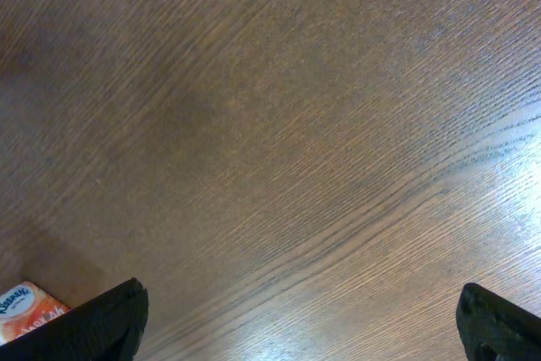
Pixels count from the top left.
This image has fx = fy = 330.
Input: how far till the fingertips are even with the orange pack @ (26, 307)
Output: About 13.1cm.
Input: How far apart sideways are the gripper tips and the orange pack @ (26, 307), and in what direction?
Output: Left by 23.4cm.
